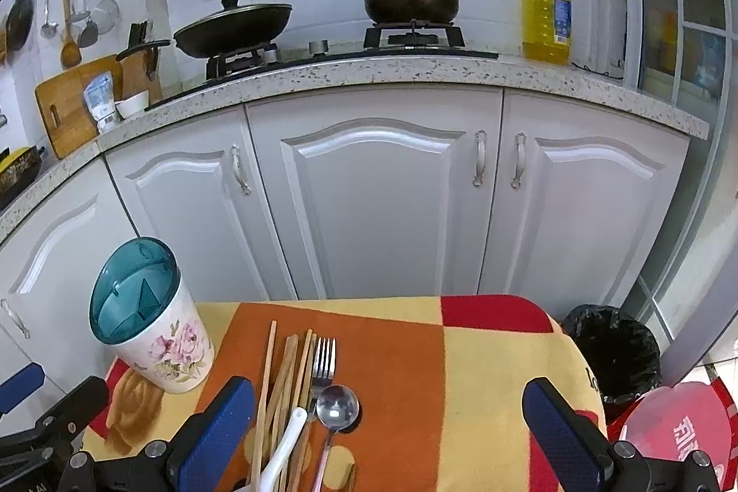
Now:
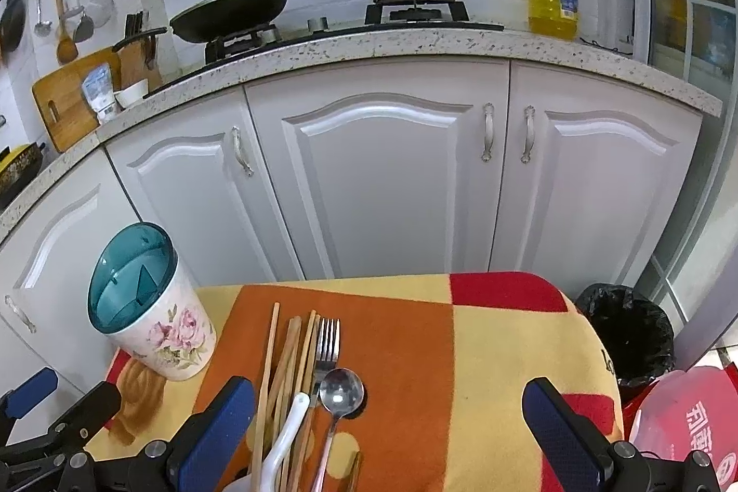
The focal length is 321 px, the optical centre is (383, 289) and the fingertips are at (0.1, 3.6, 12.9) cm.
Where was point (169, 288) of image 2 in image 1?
[172, 304]
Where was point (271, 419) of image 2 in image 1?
[269, 432]
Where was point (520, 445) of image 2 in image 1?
[510, 457]
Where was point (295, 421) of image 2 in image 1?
[293, 433]
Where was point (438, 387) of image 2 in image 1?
[430, 403]
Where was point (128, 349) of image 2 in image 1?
[128, 360]
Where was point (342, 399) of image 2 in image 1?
[338, 414]
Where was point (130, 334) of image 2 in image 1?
[132, 346]
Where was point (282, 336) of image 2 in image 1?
[280, 352]
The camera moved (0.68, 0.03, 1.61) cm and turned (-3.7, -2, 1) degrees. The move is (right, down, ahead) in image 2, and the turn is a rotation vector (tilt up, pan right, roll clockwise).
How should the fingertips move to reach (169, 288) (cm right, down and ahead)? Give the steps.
Same point in image 1: (172, 304)
Lens distortion: too large to triangulate
Depth ≈ 24.3 cm
Right of the camera ≈ -19.3 cm
Down from the camera ≈ -0.1 cm
Offset = (right, down, depth) − fingertips = (-19.3, -0.1, 24.3) − (0.1, 3.6, 12.9) = (-19.4, -3.7, 11.4) cm
Between the fingers? no
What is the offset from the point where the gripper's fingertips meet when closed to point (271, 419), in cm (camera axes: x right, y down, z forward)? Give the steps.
Same point in image 1: (269, 432)
Lens distortion: too large to triangulate
Depth ≈ 26.8 cm
Right of the camera ≈ -10.4 cm
Down from the camera ≈ 12.1 cm
Offset = (right, down, depth) − fingertips = (-10.4, 12.1, 26.8) − (0.1, 3.6, 12.9) = (-10.5, 8.5, 13.9) cm
Between the fingers? no
